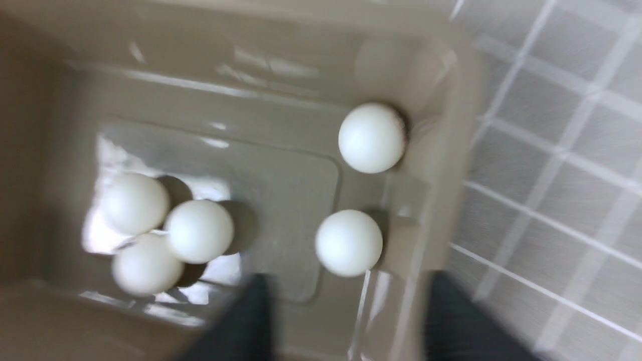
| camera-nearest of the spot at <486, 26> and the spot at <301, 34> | the spot at <301, 34> |
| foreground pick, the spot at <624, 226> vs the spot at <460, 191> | the spot at <460, 191> |
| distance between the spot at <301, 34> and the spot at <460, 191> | 98 mm |
